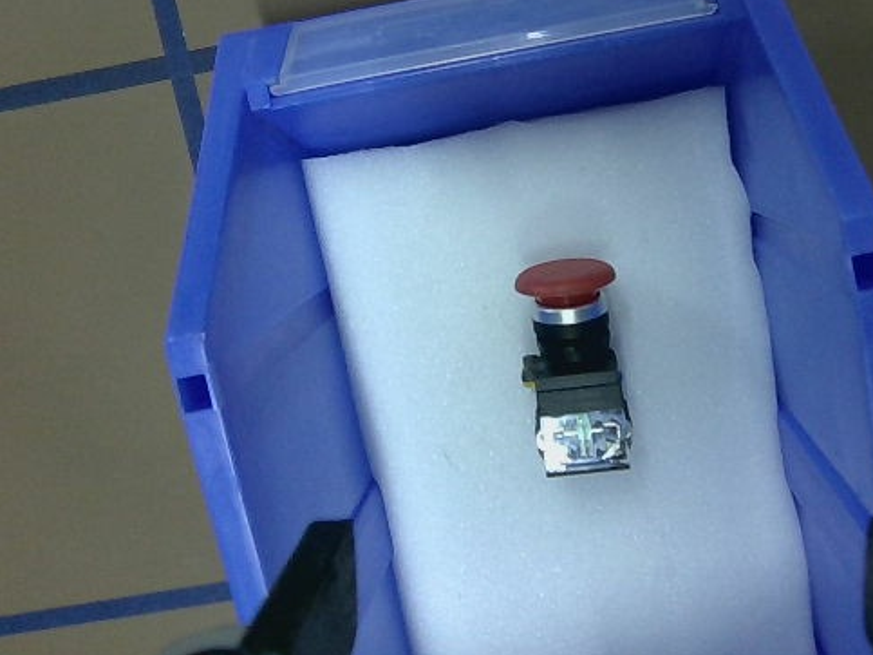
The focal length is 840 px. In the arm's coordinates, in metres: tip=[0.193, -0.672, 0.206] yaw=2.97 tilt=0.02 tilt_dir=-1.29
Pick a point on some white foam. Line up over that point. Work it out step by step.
White foam: at (666, 561)
Where the gripper would land: (593, 351)
Gap right in the image ≈ 0.030 m
Gap up in the image ≈ -0.098 m
Image right, in the arm's axes = (cos(yaw), sin(yaw)) = (cos(2.97), sin(2.97)) = (-0.985, 0.171)
Image up, in the arm's axes = (-sin(yaw), cos(yaw)) = (-0.171, -0.985)
Move = gap right × image right + gap up × image up = 0.030 × (-0.985, 0.171) + (-0.098) × (-0.171, -0.985) = (-0.013, 0.102) m
New position = tip + move = (0.193, -0.672) + (-0.013, 0.102) = (0.180, -0.570) m
Length of the move = √((-0.013)² + 0.102²) = 0.103 m
Lined up before moving (within 0.02 m)? 0.103 ≥ 0.02, so no
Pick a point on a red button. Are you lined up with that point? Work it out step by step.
Red button: at (561, 284)
Where the gripper would land: (593, 351)
Gap right in the image ≈ -0.011 m
Gap up in the image ≈ 0.026 m
Image right, in the arm's axes = (cos(yaw), sin(yaw)) = (cos(2.97), sin(2.97)) = (-0.985, 0.171)
Image up, in the arm's axes = (-sin(yaw), cos(yaw)) = (-0.171, -0.985)
Move = gap right × image right + gap up × image up = -0.011 × (-0.985, 0.171) + 0.026 × (-0.171, -0.985) = (0.006, -0.027) m
New position = tip + move = (0.193, -0.672) + (0.006, -0.027) = (0.199, -0.699) m
Length of the move = √(0.006² + (-0.027)²) = 0.028 m
Lined up (within 0.02 m)? 0.028 ≥ 0.02, so no
